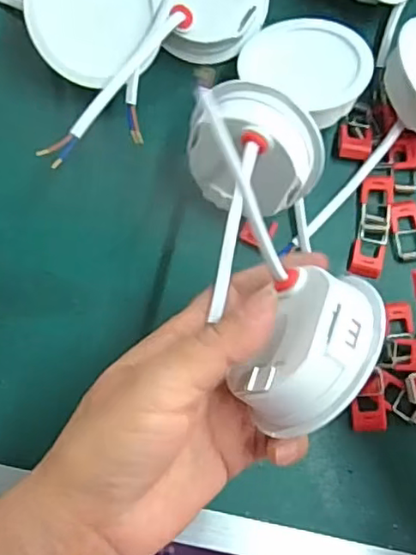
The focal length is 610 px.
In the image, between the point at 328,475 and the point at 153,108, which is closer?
the point at 328,475

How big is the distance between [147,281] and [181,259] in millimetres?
23

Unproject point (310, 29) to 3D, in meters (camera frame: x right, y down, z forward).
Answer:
(0.058, -0.137, 0.356)

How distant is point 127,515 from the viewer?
0.22m

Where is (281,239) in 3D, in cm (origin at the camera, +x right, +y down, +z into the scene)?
(4.3, -2.0, 35.4)

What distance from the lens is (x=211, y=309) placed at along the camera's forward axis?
25.3 centimetres

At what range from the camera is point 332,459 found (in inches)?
13.01

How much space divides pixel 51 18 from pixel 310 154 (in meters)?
0.15

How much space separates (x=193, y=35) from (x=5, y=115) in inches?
4.50

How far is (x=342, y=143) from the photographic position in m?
0.37

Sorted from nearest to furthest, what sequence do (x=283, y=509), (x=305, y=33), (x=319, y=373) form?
1. (x=319, y=373)
2. (x=283, y=509)
3. (x=305, y=33)

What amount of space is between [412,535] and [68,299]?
23.3cm

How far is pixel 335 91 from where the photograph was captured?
0.34m

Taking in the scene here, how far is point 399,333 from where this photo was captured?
350 mm

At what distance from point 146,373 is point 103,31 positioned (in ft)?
0.69

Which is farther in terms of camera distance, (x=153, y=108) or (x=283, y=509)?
(x=153, y=108)

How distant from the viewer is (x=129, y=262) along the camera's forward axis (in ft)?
1.13

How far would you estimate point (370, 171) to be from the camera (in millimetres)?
364

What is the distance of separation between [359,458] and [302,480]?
35 mm

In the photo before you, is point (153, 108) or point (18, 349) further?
point (153, 108)

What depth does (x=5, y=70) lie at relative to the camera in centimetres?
36.0

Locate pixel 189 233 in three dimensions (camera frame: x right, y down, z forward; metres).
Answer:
(-0.010, -0.023, 0.352)

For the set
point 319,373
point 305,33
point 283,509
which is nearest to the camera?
point 319,373
